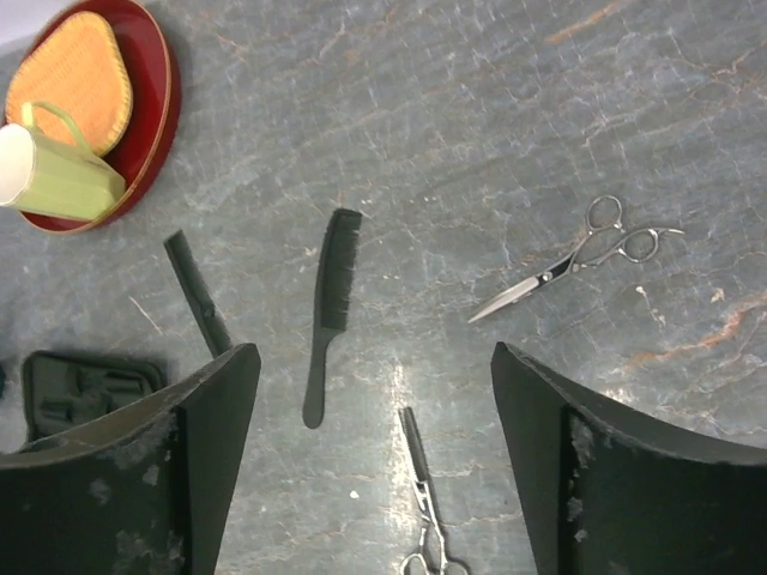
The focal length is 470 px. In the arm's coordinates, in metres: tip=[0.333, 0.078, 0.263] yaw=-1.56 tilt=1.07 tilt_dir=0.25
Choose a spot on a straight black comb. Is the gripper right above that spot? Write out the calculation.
Straight black comb: pixel (342, 234)
Spot straight below the gripper: (501, 356)
Offset right in the picture ≈ -0.140 m
Offset up in the picture ≈ 0.116 m
Picture right, in the arm's axes = (cos(yaw), sin(yaw)) = (cos(-1.56), sin(-1.56)) = (0.011, -1.000)
Picture up, in the arm's axes = (-sin(yaw), cos(yaw)) = (1.000, 0.011)
Move = offset right × picture right + offset up × picture up = -0.140 × (0.011, -1.000) + 0.116 × (1.000, 0.011) = (0.114, 0.141) m
Goal = tip + move = (0.333, 0.078) + (0.114, 0.141) = (0.447, 0.219) m
Length of the move = √(0.114² + 0.141²) = 0.181 m
Lined up (within 0.02 m)? 0.181 ≥ 0.02, so no
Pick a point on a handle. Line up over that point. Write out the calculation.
Handle: pixel (315, 388)
Spot straight below the gripper: (501, 356)
Offset right in the picture ≈ -0.169 m
Offset up in the picture ≈ -0.028 m
Picture right, in the arm's axes = (cos(yaw), sin(yaw)) = (cos(-1.56), sin(-1.56)) = (0.011, -1.000)
Picture up, in the arm's axes = (-sin(yaw), cos(yaw)) = (1.000, 0.011)
Move = offset right × picture right + offset up × picture up = -0.169 × (0.011, -1.000) + (-0.028) × (1.000, 0.011) = (-0.030, 0.169) m
Goal = tip + move = (0.333, 0.078) + (-0.030, 0.169) = (0.303, 0.247) m
Length of the move = √((-0.030)² + 0.169²) = 0.172 m
Lined up to begin with (within 0.02 m)? 0.172 ≥ 0.02, so no
